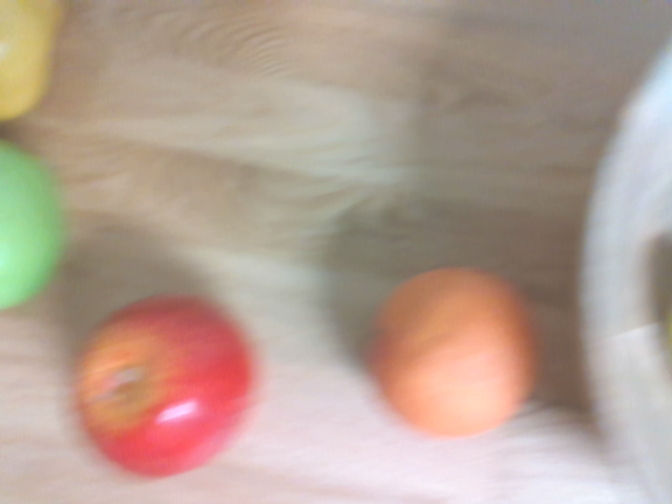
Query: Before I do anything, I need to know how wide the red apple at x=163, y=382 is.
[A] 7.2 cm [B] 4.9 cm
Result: A
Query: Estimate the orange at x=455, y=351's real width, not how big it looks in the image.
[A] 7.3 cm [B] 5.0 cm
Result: A
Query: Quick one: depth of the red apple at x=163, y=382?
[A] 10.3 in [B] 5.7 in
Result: A
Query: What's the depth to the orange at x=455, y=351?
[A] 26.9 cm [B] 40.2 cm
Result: A
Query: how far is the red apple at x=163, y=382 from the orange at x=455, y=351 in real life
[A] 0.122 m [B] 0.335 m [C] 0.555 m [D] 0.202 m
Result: A
